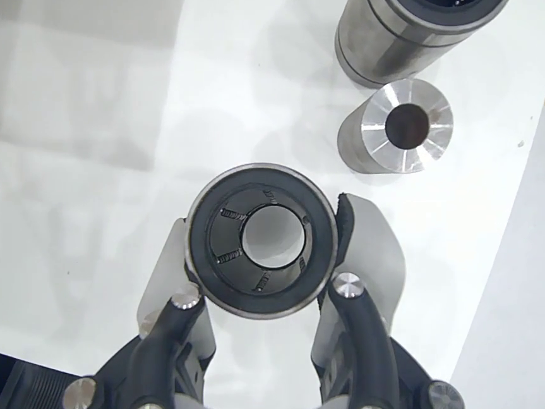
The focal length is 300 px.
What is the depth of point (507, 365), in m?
0.771
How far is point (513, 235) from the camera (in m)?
0.733
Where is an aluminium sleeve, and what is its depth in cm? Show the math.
Location: (397, 134)
Opposite edges: (395, 81), (395, 173)
Span in pixels = 173 - 81 = 92 px
Real span ≈ 3.6 cm
Depth = focal length · real span / span in pixels = 300 · 3.6 / 92 = 11.7 cm
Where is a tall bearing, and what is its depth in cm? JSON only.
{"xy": [417, 1], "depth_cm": 9.4}
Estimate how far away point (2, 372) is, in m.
0.521
